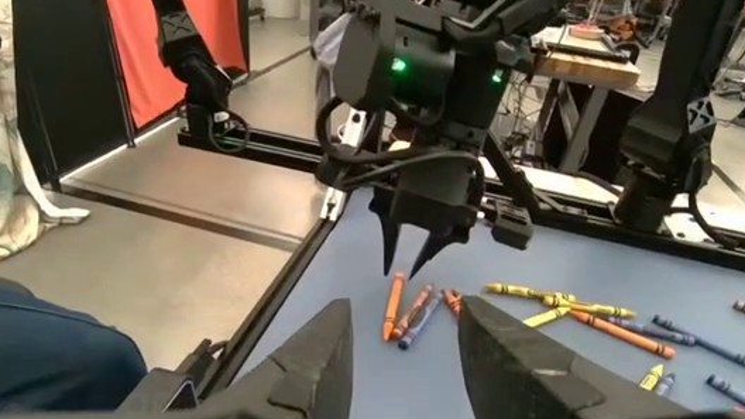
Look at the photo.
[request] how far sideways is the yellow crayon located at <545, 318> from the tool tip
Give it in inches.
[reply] 6.5 to the right
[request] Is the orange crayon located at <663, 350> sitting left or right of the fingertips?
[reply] right
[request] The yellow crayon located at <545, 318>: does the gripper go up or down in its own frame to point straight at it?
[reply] down
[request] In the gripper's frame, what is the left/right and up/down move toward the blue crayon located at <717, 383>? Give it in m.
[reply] 0.289 to the right, 0.183 down
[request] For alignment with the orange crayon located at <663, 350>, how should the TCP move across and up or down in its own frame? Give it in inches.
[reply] 10.2 to the right, 6.7 down
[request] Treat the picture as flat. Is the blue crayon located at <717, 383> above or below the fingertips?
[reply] below
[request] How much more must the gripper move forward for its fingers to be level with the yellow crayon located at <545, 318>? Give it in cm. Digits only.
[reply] 28.4
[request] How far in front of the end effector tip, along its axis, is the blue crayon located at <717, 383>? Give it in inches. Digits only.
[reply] 8.6
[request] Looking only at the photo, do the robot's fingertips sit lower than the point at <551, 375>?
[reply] no
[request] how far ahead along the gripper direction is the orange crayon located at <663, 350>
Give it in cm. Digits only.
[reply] 24.8
